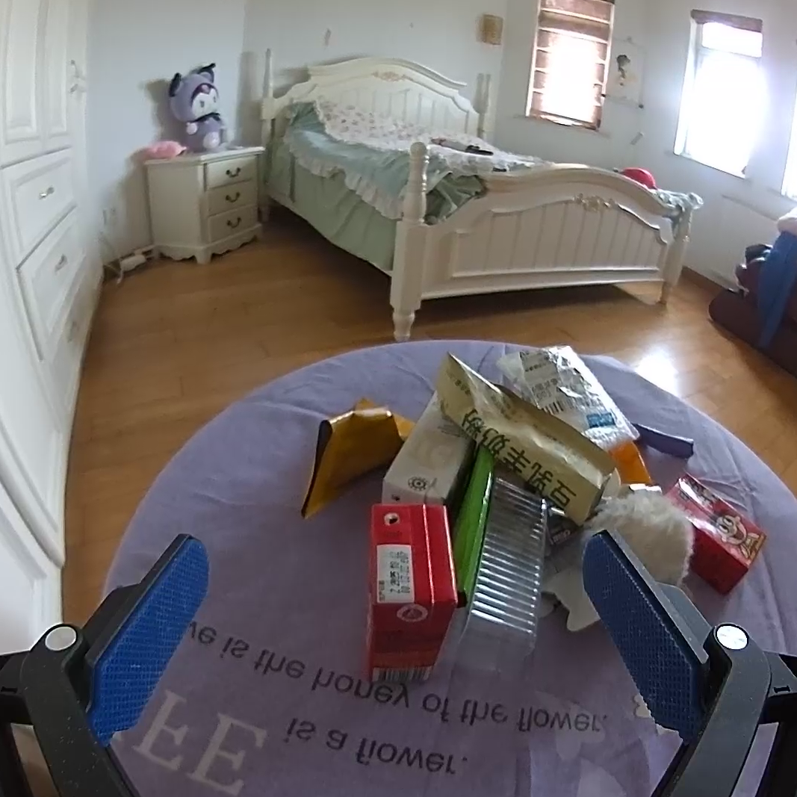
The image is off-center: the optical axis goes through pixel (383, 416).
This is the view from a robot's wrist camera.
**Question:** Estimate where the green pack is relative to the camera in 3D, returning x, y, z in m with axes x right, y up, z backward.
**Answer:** (0.047, -0.054, -0.244)

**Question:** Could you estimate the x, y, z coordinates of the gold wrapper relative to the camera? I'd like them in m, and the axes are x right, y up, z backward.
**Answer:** (-0.025, -0.023, -0.295)

